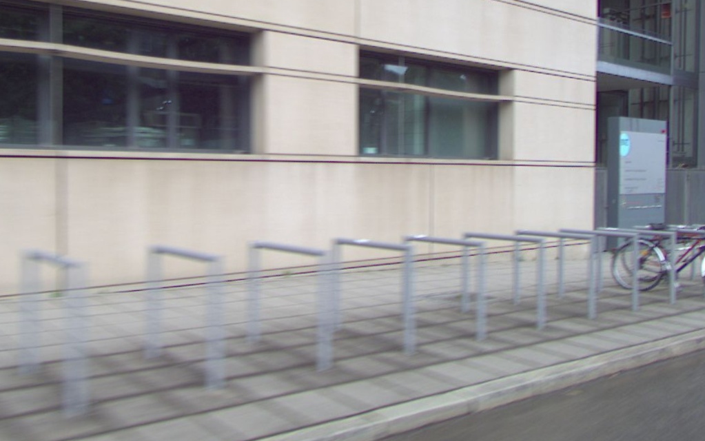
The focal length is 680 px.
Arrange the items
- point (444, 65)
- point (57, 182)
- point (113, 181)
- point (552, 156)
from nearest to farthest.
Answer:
point (57, 182) < point (113, 181) < point (444, 65) < point (552, 156)

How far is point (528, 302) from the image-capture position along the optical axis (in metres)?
8.67

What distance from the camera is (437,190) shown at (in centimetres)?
1224

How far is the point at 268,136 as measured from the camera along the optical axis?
9.67 meters

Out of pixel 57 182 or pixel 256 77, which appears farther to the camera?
pixel 256 77

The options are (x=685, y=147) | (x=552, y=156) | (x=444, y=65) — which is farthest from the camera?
(x=685, y=147)

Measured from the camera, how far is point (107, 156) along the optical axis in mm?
8252

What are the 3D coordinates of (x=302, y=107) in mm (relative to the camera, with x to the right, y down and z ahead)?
(-750, -1609, 10046)

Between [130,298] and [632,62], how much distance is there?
1876 centimetres

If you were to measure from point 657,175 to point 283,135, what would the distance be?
1222 cm

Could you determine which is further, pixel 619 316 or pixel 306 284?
pixel 306 284

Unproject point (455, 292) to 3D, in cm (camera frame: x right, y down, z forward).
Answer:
(130, 89, 923)

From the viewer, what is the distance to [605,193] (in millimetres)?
17379

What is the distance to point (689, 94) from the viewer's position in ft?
84.9

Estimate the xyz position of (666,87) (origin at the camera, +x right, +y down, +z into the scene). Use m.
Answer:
(11.05, -4.59, 26.37)

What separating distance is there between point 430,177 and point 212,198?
4.41 m

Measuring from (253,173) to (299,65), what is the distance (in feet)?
5.66

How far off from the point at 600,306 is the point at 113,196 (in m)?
5.98

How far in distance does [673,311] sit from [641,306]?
0.41 metres

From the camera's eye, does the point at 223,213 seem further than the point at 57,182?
Yes

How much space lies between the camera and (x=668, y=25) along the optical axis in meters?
26.2

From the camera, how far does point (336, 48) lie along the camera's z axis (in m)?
10.4

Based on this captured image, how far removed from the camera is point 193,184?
8839mm
